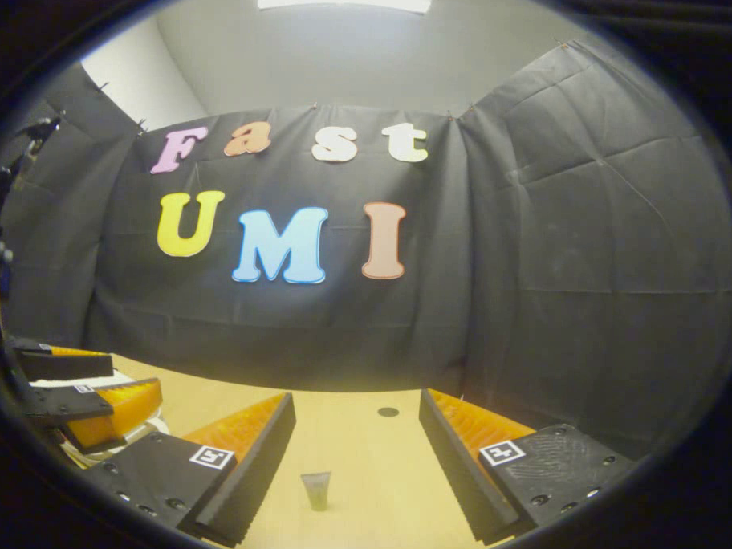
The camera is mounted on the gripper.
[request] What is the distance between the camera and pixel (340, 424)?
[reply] Around 0.494 m
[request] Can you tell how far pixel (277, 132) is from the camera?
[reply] Around 0.944 m
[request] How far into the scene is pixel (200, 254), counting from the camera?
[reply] Around 0.818 m
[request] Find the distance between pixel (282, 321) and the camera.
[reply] Around 0.812 m
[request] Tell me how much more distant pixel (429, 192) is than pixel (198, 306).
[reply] Around 0.165 m
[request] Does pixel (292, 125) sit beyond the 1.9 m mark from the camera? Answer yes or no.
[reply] No
